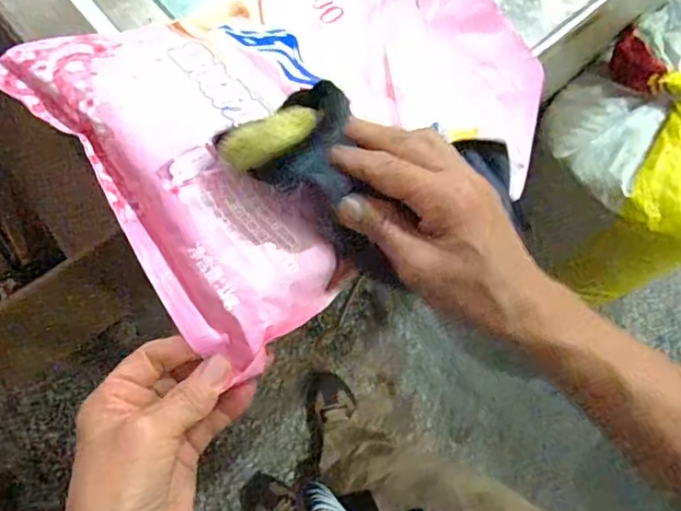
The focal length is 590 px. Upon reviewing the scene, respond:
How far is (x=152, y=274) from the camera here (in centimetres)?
29.9

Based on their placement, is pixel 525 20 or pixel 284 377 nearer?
pixel 525 20

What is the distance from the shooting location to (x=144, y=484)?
10.18 inches

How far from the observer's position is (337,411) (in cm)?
116.5

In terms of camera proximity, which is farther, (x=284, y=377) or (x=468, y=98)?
(x=284, y=377)

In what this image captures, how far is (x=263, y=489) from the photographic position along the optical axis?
1.184 m

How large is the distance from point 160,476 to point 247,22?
0.927 ft

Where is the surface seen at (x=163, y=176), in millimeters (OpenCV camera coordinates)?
(-93, -41, 298)

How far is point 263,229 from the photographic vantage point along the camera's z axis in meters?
0.312

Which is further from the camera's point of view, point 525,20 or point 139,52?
point 525,20

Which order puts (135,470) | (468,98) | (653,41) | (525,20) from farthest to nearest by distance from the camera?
(653,41) > (525,20) > (468,98) > (135,470)

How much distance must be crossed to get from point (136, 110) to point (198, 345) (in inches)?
5.10

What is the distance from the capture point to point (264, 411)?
1225 mm

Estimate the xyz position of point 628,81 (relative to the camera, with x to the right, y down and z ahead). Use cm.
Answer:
(41.6, -25.5, 90.6)

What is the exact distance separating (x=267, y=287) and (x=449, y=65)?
0.226m

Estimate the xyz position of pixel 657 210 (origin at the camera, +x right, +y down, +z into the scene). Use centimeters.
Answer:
(44.1, -6.4, 88.0)

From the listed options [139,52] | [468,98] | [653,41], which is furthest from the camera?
[653,41]

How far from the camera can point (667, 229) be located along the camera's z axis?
89.2cm

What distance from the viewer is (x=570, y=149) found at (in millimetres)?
914

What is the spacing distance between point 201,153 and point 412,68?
182 mm

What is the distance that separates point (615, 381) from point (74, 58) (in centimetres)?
33.0

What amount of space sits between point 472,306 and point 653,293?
1177 mm

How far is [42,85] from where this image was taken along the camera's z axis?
31.7 cm
